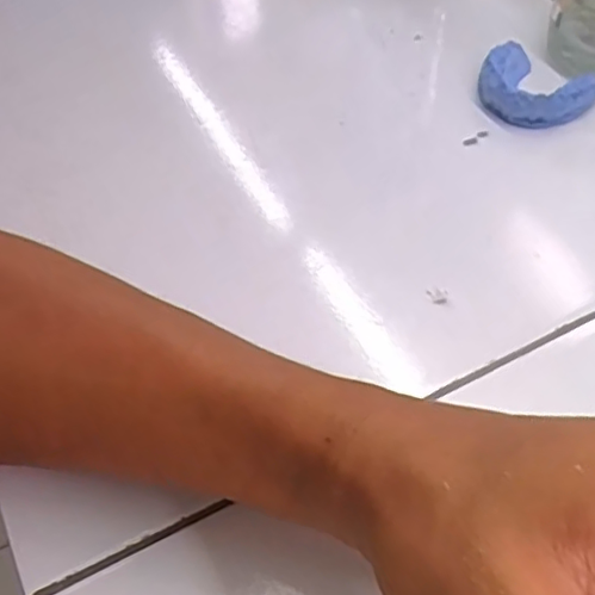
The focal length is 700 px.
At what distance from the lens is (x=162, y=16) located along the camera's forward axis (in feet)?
2.346

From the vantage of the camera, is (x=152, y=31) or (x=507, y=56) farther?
(x=152, y=31)

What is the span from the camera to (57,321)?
0.750ft

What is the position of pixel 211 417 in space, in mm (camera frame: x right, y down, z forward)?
(-26, 36, 209)

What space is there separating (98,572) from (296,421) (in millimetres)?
103

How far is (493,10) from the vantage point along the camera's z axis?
0.516m

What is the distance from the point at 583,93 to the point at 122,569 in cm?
32.7

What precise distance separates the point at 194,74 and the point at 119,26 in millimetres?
227

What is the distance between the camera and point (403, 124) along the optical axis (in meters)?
0.645

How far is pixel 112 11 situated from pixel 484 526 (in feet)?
1.873

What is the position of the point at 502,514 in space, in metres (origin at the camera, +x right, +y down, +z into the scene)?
(0.047, 0.050, 0.156)

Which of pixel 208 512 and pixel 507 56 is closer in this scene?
pixel 208 512

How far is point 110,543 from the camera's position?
0.812ft

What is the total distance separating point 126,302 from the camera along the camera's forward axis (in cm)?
23.6

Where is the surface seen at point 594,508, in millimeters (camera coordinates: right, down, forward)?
(66, 47, 151)

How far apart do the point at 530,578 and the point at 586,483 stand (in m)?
0.025

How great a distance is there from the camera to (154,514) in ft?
0.821

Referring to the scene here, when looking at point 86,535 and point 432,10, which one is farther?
point 432,10

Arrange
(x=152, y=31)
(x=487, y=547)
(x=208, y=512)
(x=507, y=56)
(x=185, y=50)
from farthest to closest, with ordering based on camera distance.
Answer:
(x=185, y=50) → (x=152, y=31) → (x=507, y=56) → (x=208, y=512) → (x=487, y=547)

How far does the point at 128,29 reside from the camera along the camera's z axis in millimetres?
654

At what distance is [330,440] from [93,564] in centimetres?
11.1

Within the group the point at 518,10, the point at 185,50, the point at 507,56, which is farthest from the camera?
the point at 185,50

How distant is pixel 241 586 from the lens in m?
0.237
